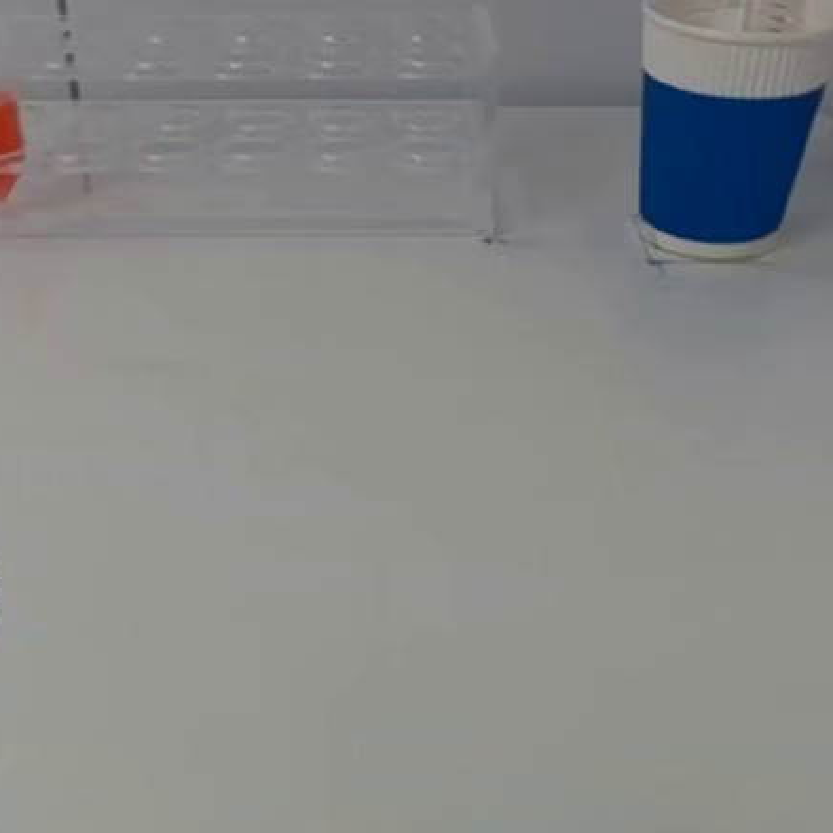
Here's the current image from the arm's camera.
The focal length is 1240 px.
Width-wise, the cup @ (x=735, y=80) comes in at 6 centimeters.
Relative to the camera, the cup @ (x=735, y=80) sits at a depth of 45 centimeters.
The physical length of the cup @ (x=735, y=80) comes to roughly 9 centimeters.
